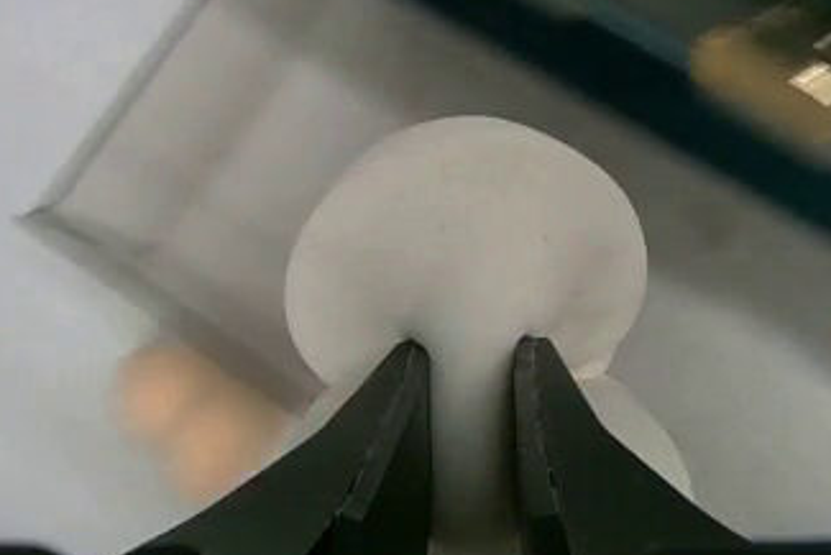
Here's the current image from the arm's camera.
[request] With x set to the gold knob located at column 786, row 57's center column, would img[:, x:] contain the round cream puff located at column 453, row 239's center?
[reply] No.
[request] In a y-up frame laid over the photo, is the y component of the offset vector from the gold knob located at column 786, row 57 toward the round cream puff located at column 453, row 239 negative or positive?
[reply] Negative.
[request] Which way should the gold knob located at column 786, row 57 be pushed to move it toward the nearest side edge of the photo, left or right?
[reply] Right.
